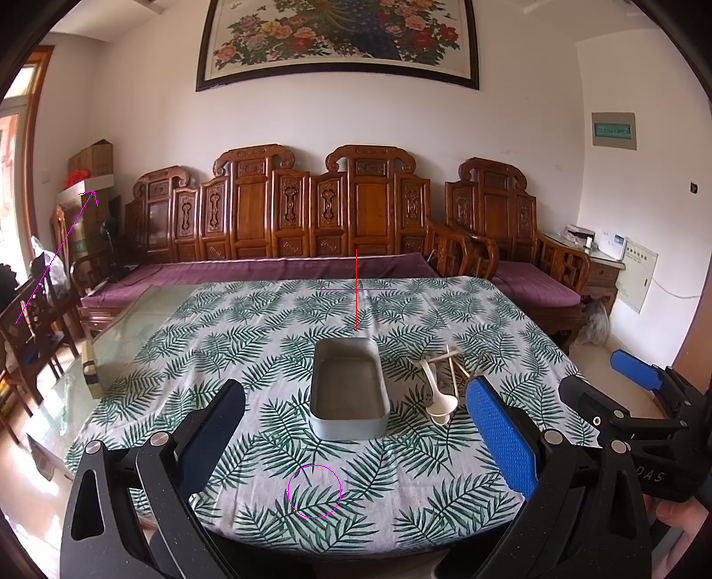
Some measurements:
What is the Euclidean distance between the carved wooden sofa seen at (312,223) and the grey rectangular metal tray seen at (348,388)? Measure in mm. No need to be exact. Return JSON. {"result_mm": 1201}
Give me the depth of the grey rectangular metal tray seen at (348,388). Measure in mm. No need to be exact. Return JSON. {"result_mm": 492}
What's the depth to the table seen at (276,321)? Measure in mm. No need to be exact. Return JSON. {"result_mm": 701}
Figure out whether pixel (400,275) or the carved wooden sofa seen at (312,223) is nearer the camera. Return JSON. {"result": "pixel (400,275)"}
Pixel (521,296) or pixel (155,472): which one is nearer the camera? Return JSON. {"result": "pixel (155,472)"}
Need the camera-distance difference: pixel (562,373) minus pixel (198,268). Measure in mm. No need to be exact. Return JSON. {"result_mm": -881}
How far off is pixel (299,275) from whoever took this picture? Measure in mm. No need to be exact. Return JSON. {"result_mm": 1282}
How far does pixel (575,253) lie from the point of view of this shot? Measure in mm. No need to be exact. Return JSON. {"result_mm": 1165}
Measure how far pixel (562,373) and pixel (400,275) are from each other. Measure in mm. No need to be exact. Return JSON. {"result_mm": 884}
